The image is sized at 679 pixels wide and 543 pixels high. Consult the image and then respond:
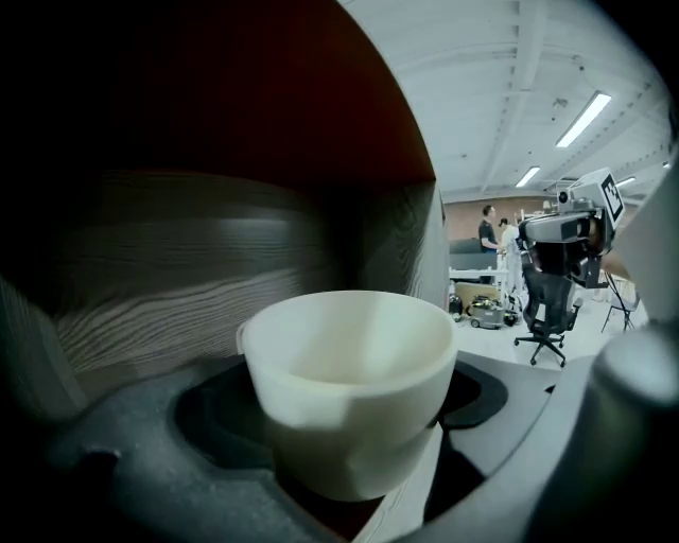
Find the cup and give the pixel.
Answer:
(346, 382)

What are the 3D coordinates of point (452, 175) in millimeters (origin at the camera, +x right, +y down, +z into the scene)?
(2602, -2301, 3088)

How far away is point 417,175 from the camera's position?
14.7cm

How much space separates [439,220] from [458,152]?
3496 mm

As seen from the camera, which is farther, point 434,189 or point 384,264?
point 384,264

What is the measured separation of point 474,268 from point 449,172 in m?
2.51

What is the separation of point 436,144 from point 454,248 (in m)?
1.77

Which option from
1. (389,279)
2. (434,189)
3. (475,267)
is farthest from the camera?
(475,267)

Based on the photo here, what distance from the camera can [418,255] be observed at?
182 millimetres

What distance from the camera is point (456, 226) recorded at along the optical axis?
4.25m

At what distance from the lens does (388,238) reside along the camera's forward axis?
200mm

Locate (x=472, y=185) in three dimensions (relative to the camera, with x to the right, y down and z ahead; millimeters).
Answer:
(3585, -2407, 3451)

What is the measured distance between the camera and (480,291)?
198.3cm

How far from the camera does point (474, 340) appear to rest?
1.57 m

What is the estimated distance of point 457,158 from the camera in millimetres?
2351

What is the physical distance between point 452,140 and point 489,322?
9.203ft

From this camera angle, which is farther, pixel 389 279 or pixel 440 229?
pixel 389 279

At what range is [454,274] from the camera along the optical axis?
83.25 inches

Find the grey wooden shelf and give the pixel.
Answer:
(160, 275)
